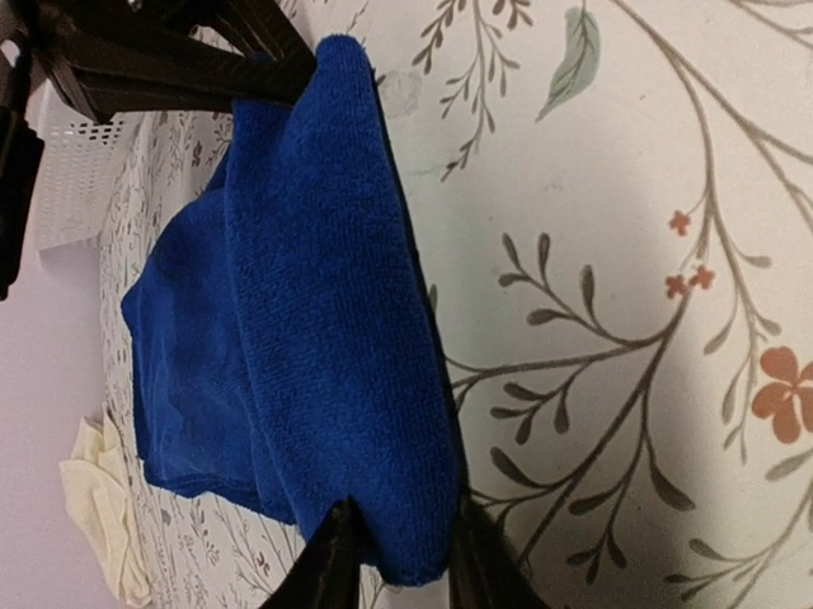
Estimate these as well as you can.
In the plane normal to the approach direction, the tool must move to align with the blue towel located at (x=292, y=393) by 0.03m left and 0.02m up.
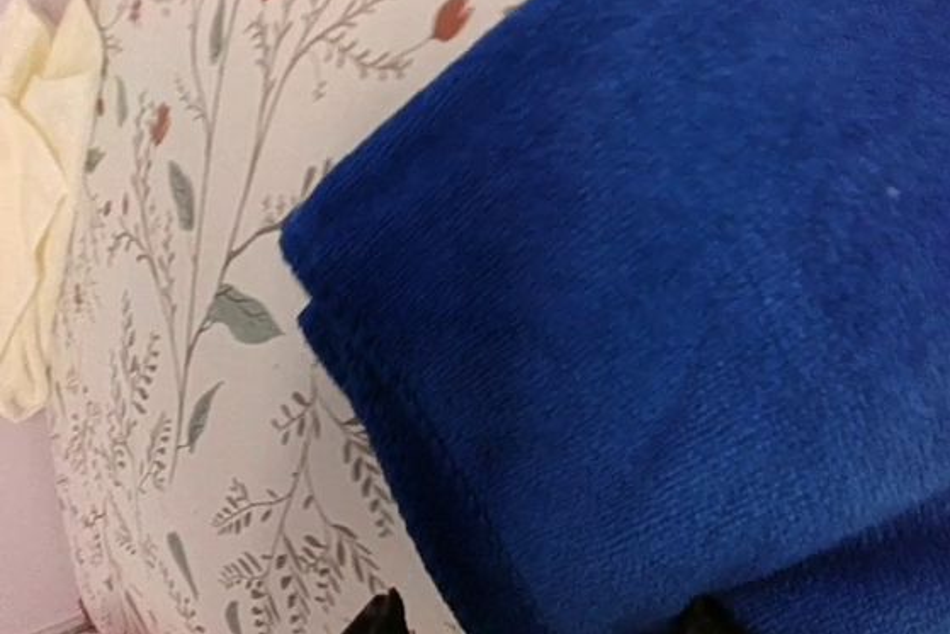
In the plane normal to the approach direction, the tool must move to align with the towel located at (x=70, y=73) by 0.23m left and 0.11m up.
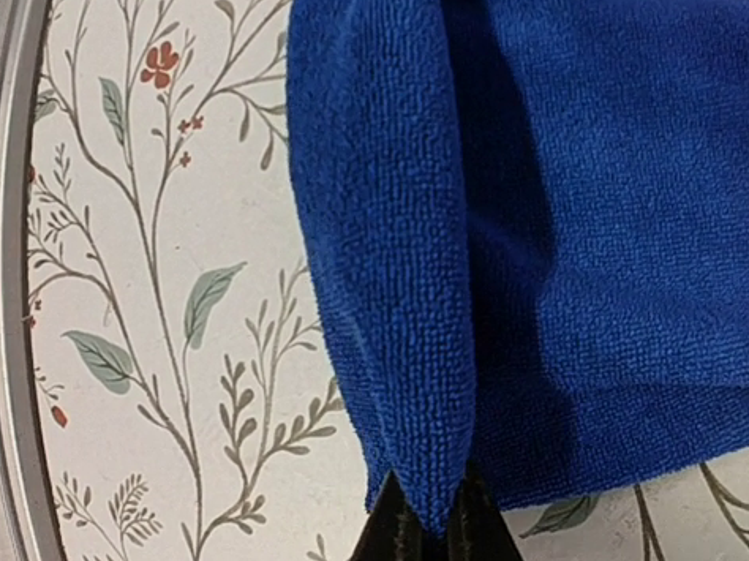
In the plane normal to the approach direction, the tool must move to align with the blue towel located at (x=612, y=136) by 0.04m right and 0.05m up.
